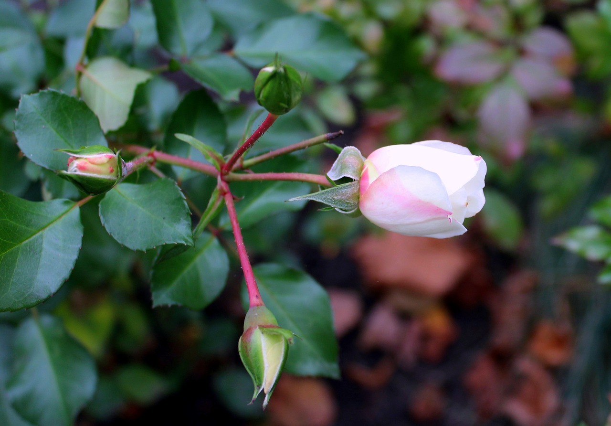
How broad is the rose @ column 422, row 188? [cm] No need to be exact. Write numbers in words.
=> Three centimetres.
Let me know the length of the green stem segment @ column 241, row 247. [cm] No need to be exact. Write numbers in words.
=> Four centimetres.
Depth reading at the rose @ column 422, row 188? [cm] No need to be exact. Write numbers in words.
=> Nineteen centimetres.
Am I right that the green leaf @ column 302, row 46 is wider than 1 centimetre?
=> Yep.
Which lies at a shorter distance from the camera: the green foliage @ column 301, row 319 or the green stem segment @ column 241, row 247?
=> The green stem segment.
